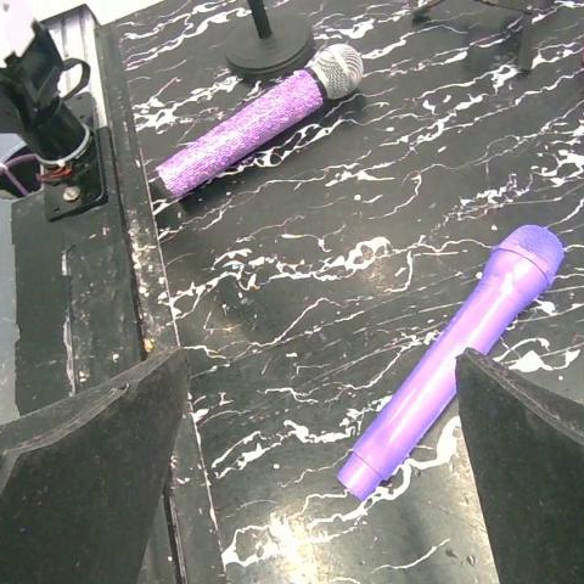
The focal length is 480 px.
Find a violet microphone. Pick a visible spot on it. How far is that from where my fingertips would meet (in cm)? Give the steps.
Where the fingertips would meet: pixel (319, 360), depth ~ 14.9 cm
Violet microphone: pixel (524, 262), depth ~ 33.4 cm
Ahead = object depth - fingertip depth = 33.4 - 14.9 = 18.5 cm
Right of the fingertips ~ 14.3 cm
Down from the fingertips ~ -4.4 cm
Distance = sqrt(ahead**2 + right**2 + down**2) = sqrt(18.5**2 + 14.3**2 + (-4.4)**2) = 23.8 cm
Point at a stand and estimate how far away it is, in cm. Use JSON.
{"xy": [263, 49], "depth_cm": 55.7}
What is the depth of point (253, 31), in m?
0.58
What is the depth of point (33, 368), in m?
0.43
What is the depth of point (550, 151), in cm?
43.2
